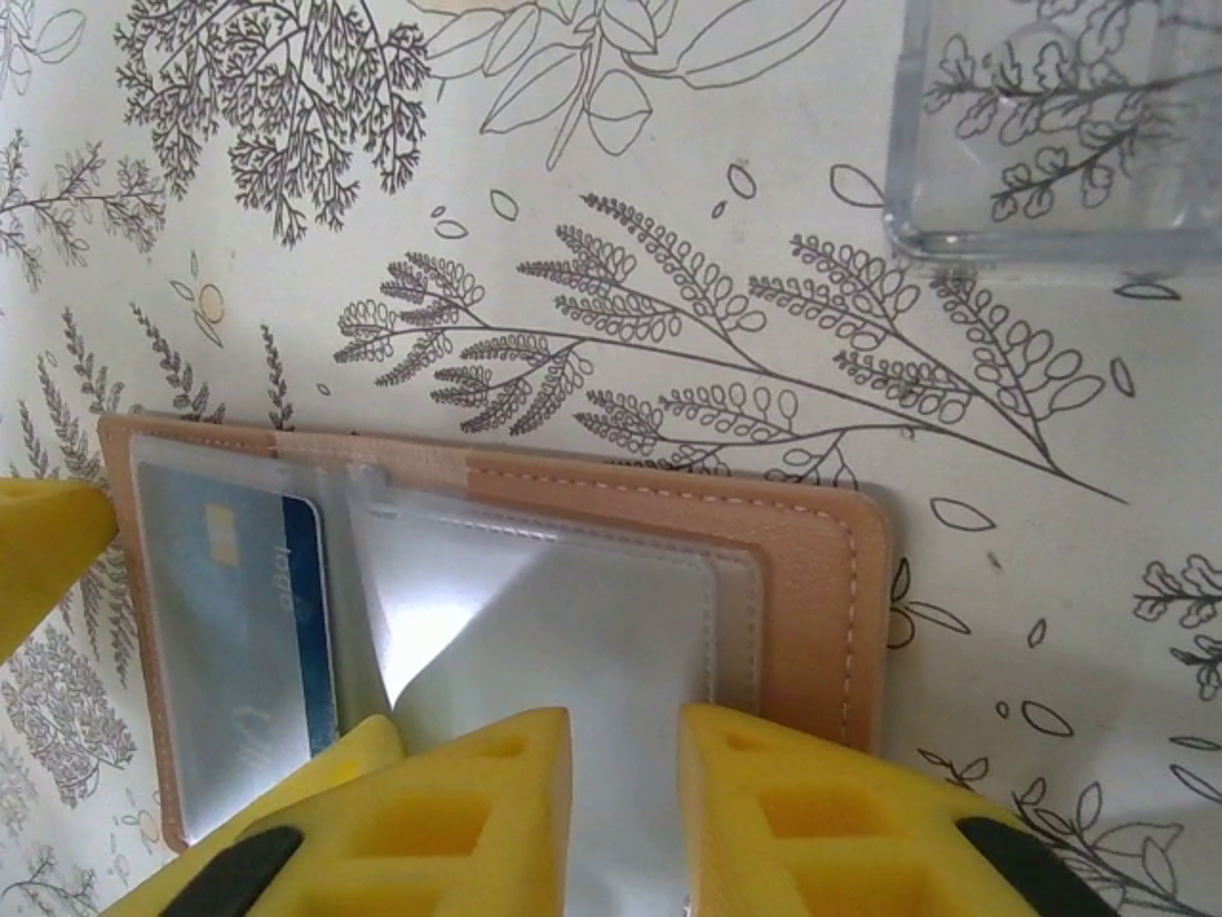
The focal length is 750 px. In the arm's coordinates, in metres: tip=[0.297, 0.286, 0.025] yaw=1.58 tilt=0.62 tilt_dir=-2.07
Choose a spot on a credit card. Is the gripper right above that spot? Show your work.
Credit card: pixel (235, 564)
Where the gripper would land: (660, 712)
Error right in the picture ≈ -0.086 m
Error up in the picture ≈ 0.009 m
Picture right, in the arm's axes = (cos(yaw), sin(yaw)) = (cos(1.58), sin(1.58)) = (-0.009, 1.000)
Picture up, in the arm's axes = (-sin(yaw), cos(yaw)) = (-1.000, -0.009)
Move = error right · picture right + error up · picture up = -0.086 · (-0.009, 1.000) + 0.009 · (-1.000, -0.009) = (-0.008, -0.086) m
Target = tip + move = (0.297, 0.286) + (-0.008, -0.086) = (0.289, 0.200) m
Length of the move = √((-0.008)² + (-0.086)²) = 0.086 m
Lined up (within 0.02 m)? 0.086 ≥ 0.02, so no
